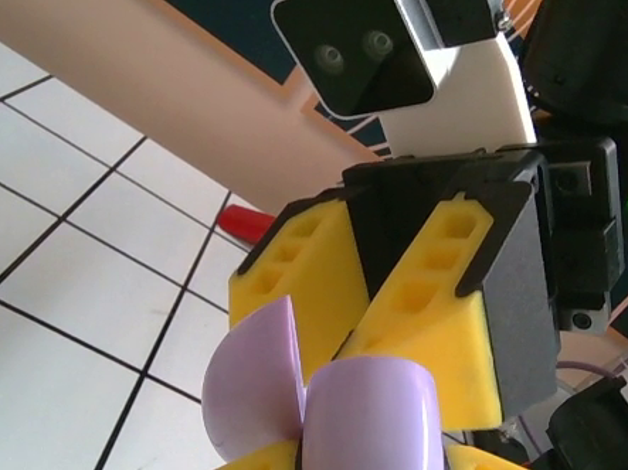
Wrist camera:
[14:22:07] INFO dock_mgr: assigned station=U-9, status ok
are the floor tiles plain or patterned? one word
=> Plain
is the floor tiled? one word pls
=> Yes
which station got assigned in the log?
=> The assigned station is U-9.
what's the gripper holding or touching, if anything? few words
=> smooth light purple pieces
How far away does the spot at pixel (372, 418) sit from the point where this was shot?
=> 0.072 m.
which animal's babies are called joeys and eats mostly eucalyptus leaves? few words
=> the koala
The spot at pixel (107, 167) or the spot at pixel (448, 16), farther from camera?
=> The spot at pixel (107, 167).
